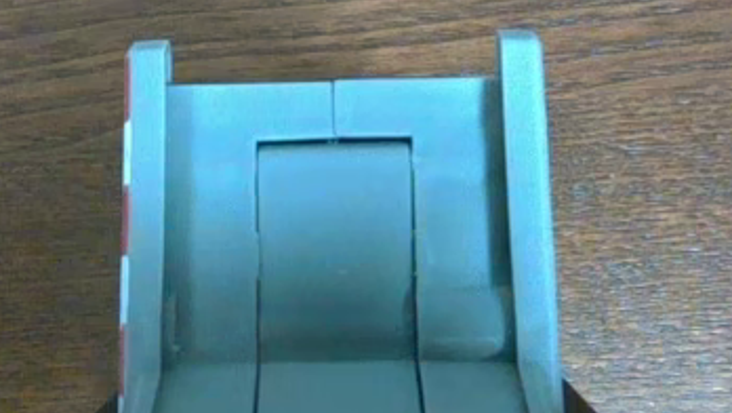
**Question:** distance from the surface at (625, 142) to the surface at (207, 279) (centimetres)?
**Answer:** 10.0cm

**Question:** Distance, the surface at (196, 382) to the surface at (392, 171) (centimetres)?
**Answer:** 3.2cm

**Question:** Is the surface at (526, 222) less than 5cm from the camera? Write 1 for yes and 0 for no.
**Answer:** 0

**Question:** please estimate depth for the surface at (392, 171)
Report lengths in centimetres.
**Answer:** 7.9cm

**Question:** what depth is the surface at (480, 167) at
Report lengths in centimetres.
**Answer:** 8.0cm

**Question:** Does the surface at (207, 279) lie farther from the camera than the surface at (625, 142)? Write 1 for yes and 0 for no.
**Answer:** 0

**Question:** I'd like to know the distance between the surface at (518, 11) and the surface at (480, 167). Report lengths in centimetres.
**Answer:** 7.8cm

